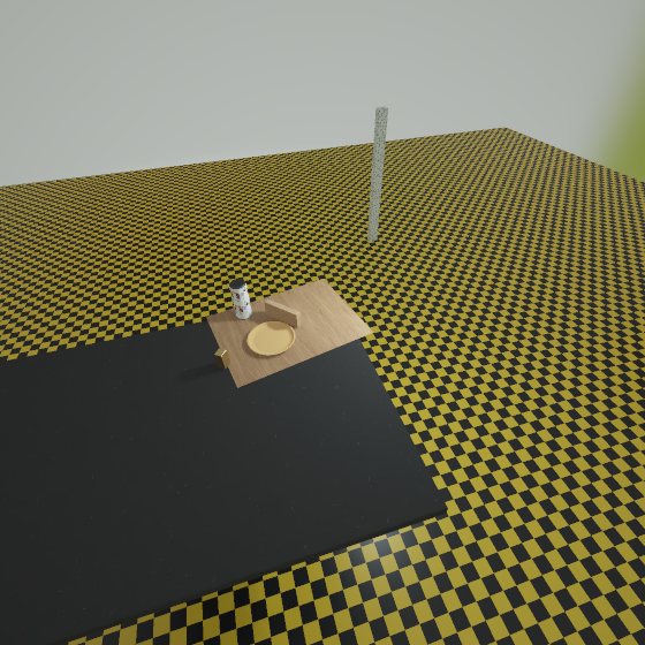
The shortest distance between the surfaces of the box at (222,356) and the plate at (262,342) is 0.07 m.
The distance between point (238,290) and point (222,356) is 0.22 m.
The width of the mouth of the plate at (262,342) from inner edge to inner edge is 0.14 m.
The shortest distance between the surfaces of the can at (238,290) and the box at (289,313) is 0.05 m.
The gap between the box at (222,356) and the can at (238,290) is 0.18 m.
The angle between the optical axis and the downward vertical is 48°.
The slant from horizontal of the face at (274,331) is 2°.
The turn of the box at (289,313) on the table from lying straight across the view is 32°.
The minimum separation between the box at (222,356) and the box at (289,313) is 0.22 m.
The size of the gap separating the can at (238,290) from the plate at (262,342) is 0.06 m.
